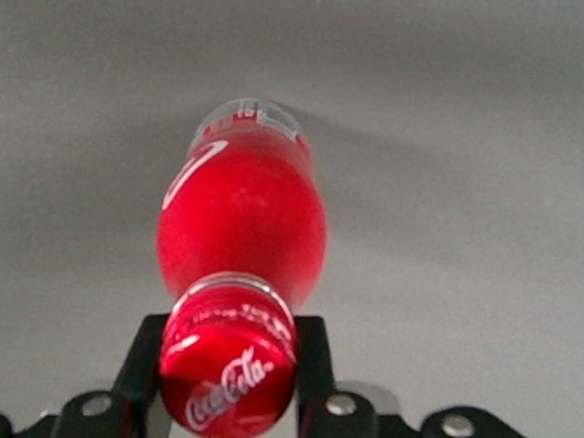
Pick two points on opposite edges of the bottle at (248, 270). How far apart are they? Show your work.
True size: about 4.4 cm
Edges: (162, 270), (320, 270)
Size in the image = 320 - 162 = 158 px
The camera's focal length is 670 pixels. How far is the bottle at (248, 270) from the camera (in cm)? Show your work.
Distance from the camera = focal length * true size / size in the image = 670 * 4.4 / 158 = 18.7 cm
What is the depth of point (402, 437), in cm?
10.8
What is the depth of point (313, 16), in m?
0.29
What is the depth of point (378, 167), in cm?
30.7
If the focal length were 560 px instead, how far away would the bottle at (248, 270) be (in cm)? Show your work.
Distance from the camera = focal length * true size / size in the image = 560 * 4.4 / 158 = 15.6 cm
